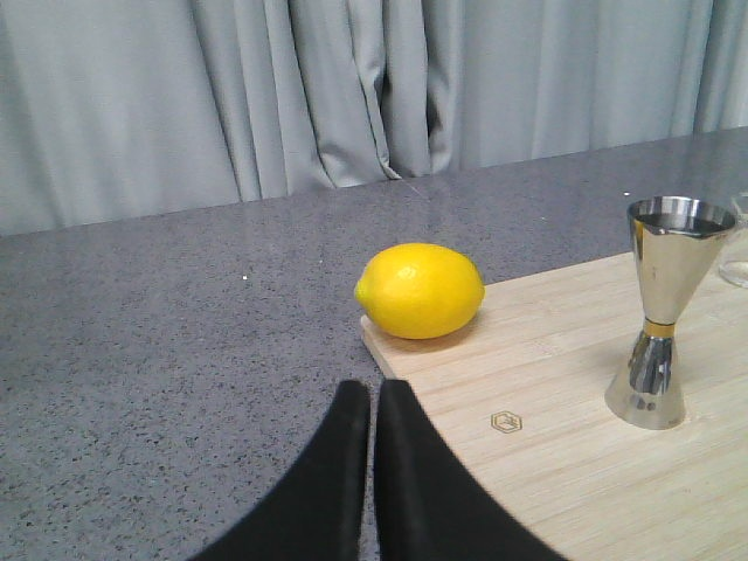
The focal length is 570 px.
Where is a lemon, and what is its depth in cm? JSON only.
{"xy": [418, 291], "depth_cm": 35.4}
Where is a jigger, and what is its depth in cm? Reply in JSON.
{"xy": [679, 233], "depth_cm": 26.2}
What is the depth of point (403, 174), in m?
0.759
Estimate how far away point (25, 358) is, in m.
0.425
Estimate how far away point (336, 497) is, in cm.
7.3
